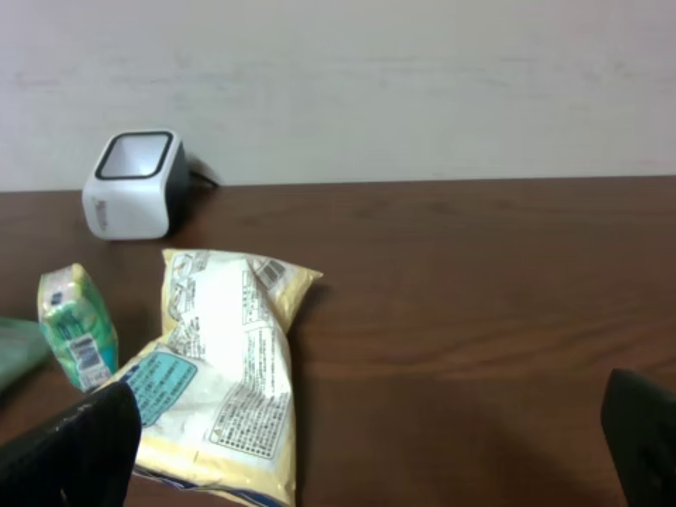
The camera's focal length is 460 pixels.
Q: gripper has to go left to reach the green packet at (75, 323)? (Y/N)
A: Y
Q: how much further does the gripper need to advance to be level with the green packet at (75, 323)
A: approx. 6.6 in
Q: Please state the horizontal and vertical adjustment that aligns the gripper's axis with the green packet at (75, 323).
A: 7.1 in to the left, 3.5 in down
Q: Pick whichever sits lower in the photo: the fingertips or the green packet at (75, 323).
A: the fingertips
